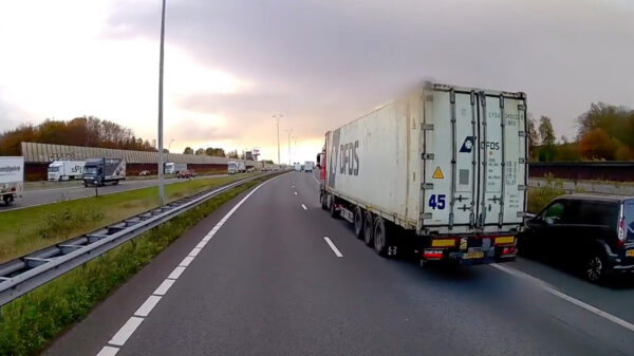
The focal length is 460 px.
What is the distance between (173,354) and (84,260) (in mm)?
2989

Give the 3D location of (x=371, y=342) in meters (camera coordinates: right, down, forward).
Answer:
(0.59, 1.78, 4.94)

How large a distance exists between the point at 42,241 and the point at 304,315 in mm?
9978

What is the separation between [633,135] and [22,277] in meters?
76.6

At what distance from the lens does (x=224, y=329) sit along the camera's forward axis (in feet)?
17.5

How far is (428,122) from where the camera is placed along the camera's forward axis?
26.1 ft

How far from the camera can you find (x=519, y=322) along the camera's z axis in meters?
5.67

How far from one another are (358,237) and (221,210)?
9835 mm

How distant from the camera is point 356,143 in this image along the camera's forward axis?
1286 centimetres

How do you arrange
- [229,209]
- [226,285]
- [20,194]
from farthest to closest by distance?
[20,194] → [229,209] → [226,285]

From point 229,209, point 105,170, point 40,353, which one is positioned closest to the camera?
point 40,353

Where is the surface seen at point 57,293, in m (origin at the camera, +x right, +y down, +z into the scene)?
(-3.60, 1.60, 6.34)

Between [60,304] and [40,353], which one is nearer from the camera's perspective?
[40,353]

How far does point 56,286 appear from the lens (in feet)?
22.3

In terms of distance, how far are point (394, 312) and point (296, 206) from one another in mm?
17113

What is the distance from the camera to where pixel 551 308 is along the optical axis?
626 cm

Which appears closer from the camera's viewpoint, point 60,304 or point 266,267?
point 60,304

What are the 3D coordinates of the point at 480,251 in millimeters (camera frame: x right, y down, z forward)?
(2869, 1300, 8031)

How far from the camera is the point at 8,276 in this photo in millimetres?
5555

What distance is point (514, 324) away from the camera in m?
5.58

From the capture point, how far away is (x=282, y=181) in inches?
2250

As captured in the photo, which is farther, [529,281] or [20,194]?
[20,194]

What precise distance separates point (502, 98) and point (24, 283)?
7910 millimetres
